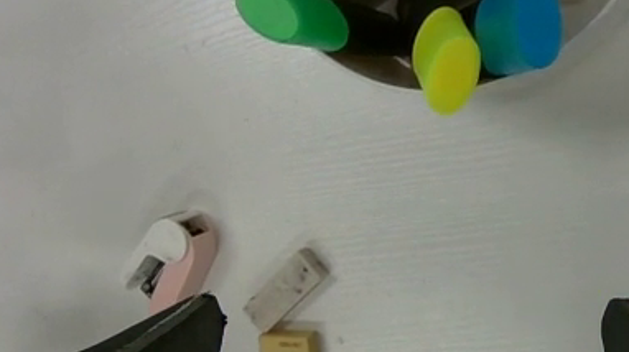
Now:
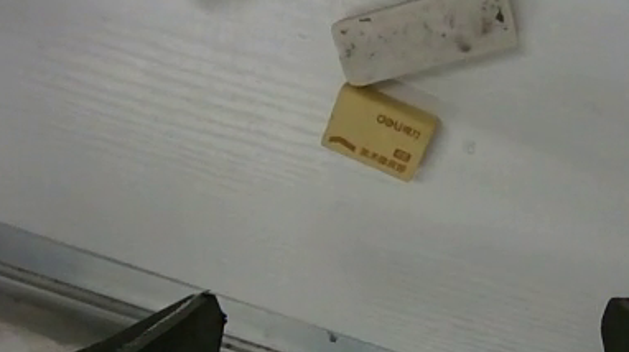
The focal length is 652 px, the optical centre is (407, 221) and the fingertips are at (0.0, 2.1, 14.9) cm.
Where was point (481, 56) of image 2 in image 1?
[311, 291]
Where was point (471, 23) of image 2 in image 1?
[295, 278]
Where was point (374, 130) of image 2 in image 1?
[282, 351]
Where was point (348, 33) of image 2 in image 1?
[247, 308]
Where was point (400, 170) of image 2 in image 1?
out of view
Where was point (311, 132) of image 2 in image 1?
out of view
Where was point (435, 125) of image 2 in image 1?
[311, 335]
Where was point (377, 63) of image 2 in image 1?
[267, 317]
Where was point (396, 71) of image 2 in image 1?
[277, 317]
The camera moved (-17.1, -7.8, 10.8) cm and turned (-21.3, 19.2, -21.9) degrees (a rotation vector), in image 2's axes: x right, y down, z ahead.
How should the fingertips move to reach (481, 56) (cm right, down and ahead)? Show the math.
In image 1: (311, 291)
Lens distortion: small
Corrected for the turn = (311, 291) rotated by (21.3, -19.2, 21.9) degrees = (87, -55)
Disparity in x = 87 - 481 = -394 px
Pixels from centre = 87 - 407 = -320 px
Depth = (focal length * move right - pixels from centre * move ahead) / disparity = (652 * (-17.1) - (-320) * 10.8) / (-394) = (-11149.2 - (-3456)) / (-394) = -7693.2 / (-394) = 19.5 cm
Right of the camera = (x - centre x) * depth / focal length = (481 - 407) * 19.5 / 652 = 2.2 cm
Down from the camera = (y - centre y) * depth / focal length = (56 - 221) * 19.5 / 652 = -4.9 cm
From the fingertips = (right, down, depth) - fingertips = (2.2, -4.9, 19.5) - (0.0, 2.1, 14.9) = (2.2, -7.0, 4.6) cm
Would closing now pinch that exact spot? no
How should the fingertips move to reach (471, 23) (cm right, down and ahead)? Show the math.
In image 1: (295, 278)
Lens distortion: small
Corrected for the turn = (295, 278) rotated by (21.3, -19.2, 21.9) degrees = (71, -79)
Disparity in x = 71 - 471 = -400 px
Pixels from centre = 71 - 407 = -336 px
Depth = (focal length * move right - pixels from centre * move ahead) / disparity = (652 * (-17.1) - (-336) * 10.8) / (-400) = (-11149.2 - (-3628.8)) / (-400) = -7520.4 / (-400) = 18.8 cm
Right of the camera = (x - centre x) * depth / focal length = (471 - 407) * 18.8 / 652 = 1.8 cm
Down from the camera = (y - centre y) * depth / focal length = (23 - 221) * 18.8 / 652 = -5.7 cm
From the fingertips = (right, down, depth) - fingertips = (1.8, -5.7, 18.8) - (0.0, 2.1, 14.9) = (1.8, -7.8, 3.9) cm
Would closing now pinch that exact spot? no
